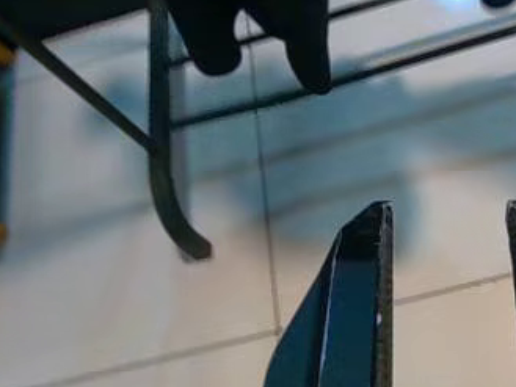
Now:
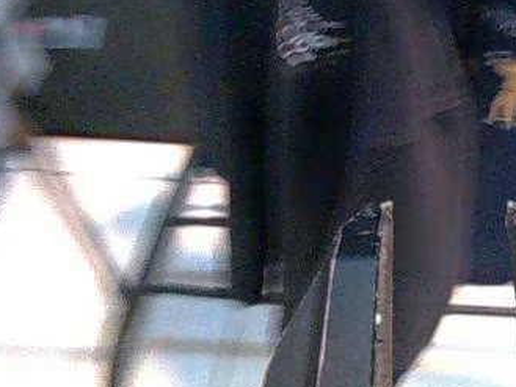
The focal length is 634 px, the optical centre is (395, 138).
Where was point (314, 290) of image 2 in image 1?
on the gripper
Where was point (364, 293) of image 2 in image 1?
on the gripper
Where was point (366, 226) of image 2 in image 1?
on the gripper
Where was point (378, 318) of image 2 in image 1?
on the gripper
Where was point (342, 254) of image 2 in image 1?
on the gripper
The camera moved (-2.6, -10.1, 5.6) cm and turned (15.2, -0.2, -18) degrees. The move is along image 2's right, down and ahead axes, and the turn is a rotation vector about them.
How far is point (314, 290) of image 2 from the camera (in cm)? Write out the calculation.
Match in image 1: it moves with the camera, so can't triangulate
Depth ≈ 8.3 cm
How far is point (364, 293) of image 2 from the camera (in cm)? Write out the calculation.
Match in image 1: it moves with the camera, so can't triangulate
Depth ≈ 8.2 cm
